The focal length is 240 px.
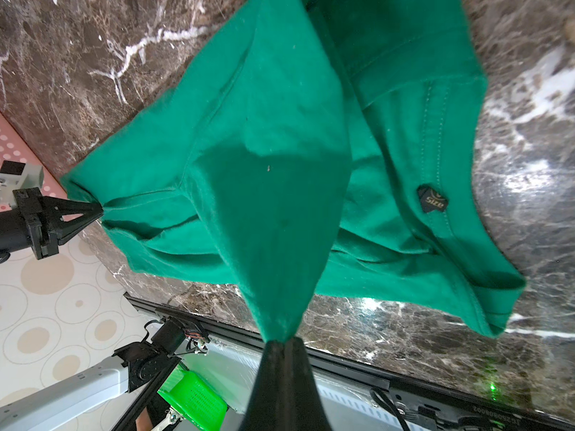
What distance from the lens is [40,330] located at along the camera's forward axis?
0.622m

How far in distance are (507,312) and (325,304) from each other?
16.1 cm

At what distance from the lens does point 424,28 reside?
0.115m

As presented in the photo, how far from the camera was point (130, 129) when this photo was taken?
262 millimetres

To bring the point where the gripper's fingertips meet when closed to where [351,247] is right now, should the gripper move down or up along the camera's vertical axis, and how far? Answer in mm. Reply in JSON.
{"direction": "up", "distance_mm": 27}

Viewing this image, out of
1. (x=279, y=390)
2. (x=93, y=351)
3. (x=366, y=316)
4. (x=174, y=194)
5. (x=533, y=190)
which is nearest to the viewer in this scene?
(x=279, y=390)

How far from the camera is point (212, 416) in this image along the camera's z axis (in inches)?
33.66

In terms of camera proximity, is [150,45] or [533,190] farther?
[150,45]

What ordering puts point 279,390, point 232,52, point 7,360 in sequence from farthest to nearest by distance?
point 7,360 > point 232,52 > point 279,390

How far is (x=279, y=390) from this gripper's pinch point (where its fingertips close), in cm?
2.6

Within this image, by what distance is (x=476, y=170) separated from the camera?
5.55 inches

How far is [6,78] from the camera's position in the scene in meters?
0.358

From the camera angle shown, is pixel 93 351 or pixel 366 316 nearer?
pixel 366 316

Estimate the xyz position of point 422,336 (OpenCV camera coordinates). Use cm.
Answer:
(13.0, 10.8, 23.6)

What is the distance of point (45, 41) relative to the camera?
0.266 m

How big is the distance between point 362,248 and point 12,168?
53.5cm

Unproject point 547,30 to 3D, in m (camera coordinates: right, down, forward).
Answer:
(0.109, -0.072, 0.102)

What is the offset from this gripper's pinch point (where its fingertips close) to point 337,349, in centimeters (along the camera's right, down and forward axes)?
(6.8, 11.7, 23.0)

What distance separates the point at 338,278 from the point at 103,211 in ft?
1.428

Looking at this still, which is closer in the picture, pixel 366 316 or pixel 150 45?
pixel 150 45

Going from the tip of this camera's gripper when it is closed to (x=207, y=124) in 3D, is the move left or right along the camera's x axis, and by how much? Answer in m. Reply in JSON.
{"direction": "left", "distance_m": 0.068}

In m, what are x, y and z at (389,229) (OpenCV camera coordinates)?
(0.070, 0.009, 0.168)

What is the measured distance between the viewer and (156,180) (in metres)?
0.299

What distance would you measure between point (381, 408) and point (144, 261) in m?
0.468

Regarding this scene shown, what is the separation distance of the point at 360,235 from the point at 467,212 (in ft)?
0.215

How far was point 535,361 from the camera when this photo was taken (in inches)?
7.52

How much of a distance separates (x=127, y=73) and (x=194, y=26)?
106 mm
